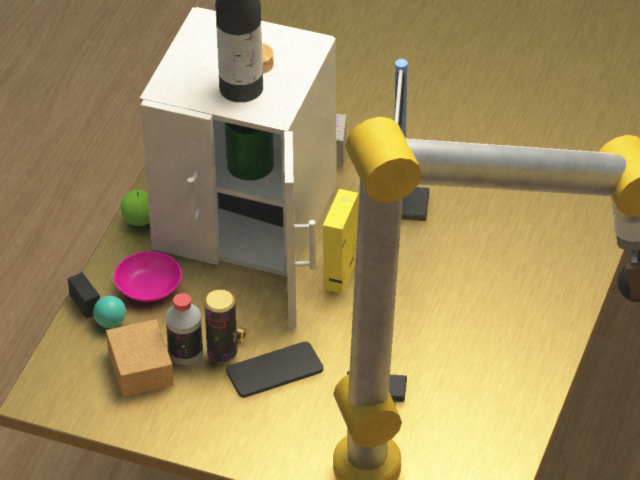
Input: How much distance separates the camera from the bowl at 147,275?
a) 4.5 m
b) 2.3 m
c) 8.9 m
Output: a) 4.5 m
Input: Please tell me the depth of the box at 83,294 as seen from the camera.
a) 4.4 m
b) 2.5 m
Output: a) 4.4 m
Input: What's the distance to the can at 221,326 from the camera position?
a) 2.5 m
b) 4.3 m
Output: b) 4.3 m
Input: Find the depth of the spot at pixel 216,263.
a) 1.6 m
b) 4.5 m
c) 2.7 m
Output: b) 4.5 m
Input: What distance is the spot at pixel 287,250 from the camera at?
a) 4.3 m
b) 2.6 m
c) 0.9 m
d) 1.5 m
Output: a) 4.3 m
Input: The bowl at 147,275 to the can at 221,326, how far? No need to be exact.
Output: 0.3 m
